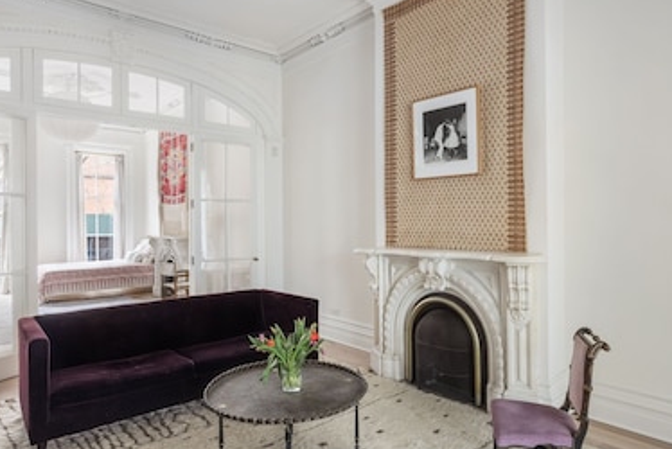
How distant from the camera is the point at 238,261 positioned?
564 centimetres

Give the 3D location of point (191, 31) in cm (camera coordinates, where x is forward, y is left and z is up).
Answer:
(505, 156, 211)

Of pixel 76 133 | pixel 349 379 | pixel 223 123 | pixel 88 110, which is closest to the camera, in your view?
pixel 349 379

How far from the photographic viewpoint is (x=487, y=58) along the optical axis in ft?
11.0

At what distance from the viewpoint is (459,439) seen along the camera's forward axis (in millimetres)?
2853

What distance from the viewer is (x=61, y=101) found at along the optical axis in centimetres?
443

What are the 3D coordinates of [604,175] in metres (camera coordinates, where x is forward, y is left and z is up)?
(3.03, -1.80, 0.33)

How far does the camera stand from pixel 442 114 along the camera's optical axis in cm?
365

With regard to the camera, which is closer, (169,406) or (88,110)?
(169,406)

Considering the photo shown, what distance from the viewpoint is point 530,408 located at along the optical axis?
237 cm

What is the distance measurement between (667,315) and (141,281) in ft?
24.8

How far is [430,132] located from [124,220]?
7684 mm

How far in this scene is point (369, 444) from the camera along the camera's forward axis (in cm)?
280

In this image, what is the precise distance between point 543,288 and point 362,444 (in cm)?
157

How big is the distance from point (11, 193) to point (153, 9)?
2.20 meters

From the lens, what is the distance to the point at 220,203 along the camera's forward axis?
18.1 ft

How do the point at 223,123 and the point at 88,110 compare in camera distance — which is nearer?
the point at 88,110

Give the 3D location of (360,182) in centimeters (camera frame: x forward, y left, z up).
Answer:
(478, -26, 44)

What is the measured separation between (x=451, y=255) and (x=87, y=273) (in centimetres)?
635

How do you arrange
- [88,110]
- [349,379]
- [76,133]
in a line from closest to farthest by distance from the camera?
[349,379] → [88,110] → [76,133]

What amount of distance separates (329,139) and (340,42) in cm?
104

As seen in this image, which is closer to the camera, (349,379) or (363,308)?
(349,379)

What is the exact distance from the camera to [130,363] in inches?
129
